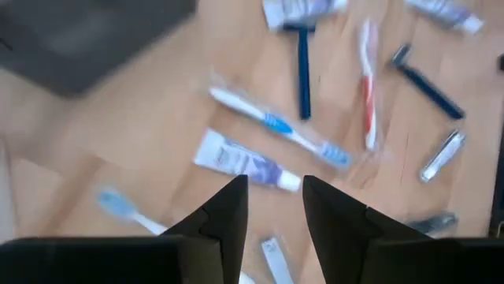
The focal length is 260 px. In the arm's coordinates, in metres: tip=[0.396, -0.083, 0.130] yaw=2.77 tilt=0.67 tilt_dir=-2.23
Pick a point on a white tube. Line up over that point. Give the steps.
White tube: at (244, 162)
Where the gripper would land: (233, 205)
Error right in the image: about 0.009 m
Error up in the image: about 0.041 m
Image right, in the arm's axes = (cos(yaw), sin(yaw)) = (cos(2.77), sin(2.77)) = (-0.932, 0.363)
Image up, in the arm's axes = (-sin(yaw), cos(yaw)) = (-0.363, -0.932)
Move = error right * image right + error up * image up = 0.009 * (-0.932, 0.363) + 0.041 * (-0.363, -0.932) = (-0.023, -0.035) m
Target = tip + move = (0.396, -0.083) + (-0.023, -0.035) = (0.373, -0.118) m
Length of the move = sqrt((-0.023)^2 + (-0.035)^2) = 0.042 m
Lined up before moving (within 0.02 m)? 0.042 >= 0.02, so no
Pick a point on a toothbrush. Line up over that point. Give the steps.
Toothbrush: at (276, 129)
Where the gripper would land: (233, 205)
Error right in the image: about 0.040 m
Error up in the image: about 0.076 m
Image right, in the arm's axes = (cos(yaw), sin(yaw)) = (cos(2.77), sin(2.77)) = (-0.932, 0.363)
Image up, in the arm's axes = (-sin(yaw), cos(yaw)) = (-0.363, -0.932)
Move = error right * image right + error up * image up = 0.040 * (-0.932, 0.363) + 0.076 * (-0.363, -0.932) = (-0.065, -0.056) m
Target = tip + move = (0.396, -0.083) + (-0.065, -0.056) = (0.331, -0.139) m
Length of the move = sqrt((-0.065)^2 + (-0.056)^2) = 0.086 m
Lined up before moving (within 0.02 m)? 0.086 >= 0.02, so no
